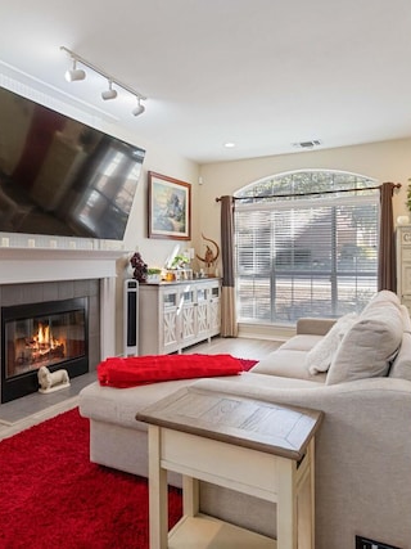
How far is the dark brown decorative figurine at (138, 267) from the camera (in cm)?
461.7
